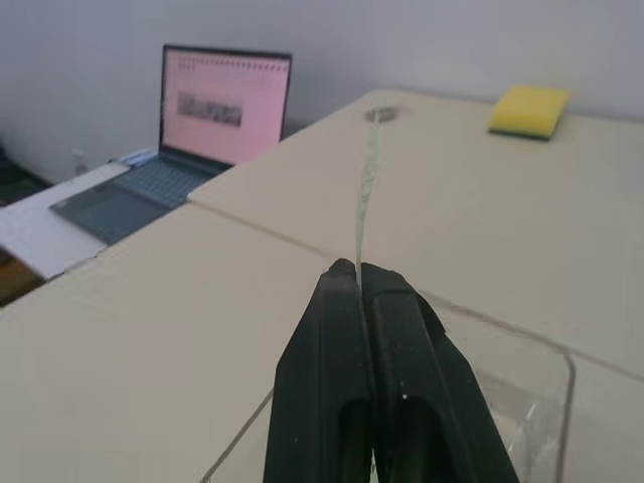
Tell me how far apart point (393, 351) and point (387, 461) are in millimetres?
17

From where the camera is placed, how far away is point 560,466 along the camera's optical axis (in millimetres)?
219

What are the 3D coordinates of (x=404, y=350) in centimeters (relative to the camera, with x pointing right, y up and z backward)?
(1.3, -1.6, -6.2)

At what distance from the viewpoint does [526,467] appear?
22.0cm

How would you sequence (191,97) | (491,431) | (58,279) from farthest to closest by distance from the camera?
1. (191,97)
2. (58,279)
3. (491,431)

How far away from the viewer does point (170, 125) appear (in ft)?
3.070

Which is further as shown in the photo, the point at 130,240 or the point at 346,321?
the point at 130,240

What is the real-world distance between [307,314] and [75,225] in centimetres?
77.8

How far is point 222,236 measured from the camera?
425mm

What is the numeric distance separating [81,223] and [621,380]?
2.623ft

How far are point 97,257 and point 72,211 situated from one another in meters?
0.422

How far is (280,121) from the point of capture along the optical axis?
0.808 meters

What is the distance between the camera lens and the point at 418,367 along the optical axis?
2.37 inches

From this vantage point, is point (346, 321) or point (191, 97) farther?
point (191, 97)

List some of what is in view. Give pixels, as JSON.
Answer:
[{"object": "note", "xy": [366, 191]}]

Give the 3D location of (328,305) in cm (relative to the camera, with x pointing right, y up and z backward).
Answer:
(0.1, -1.1, -7.2)

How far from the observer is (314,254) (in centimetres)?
38.8

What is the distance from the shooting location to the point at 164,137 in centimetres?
96.3
